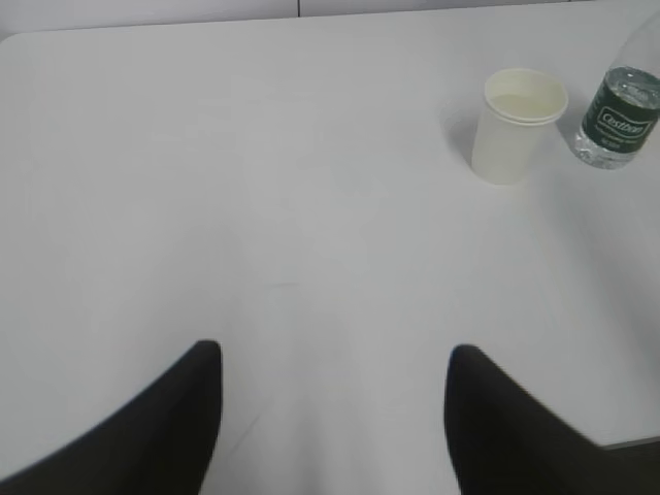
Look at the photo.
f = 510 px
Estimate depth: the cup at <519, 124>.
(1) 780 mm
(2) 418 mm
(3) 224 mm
(2)
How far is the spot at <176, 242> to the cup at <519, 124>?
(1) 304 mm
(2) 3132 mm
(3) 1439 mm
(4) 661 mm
(1)
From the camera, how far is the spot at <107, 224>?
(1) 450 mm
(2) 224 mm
(1)
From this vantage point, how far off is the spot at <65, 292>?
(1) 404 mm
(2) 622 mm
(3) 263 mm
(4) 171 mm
(1)
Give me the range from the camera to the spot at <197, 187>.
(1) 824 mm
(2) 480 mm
(2)
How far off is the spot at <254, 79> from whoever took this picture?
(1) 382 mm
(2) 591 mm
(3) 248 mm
(2)
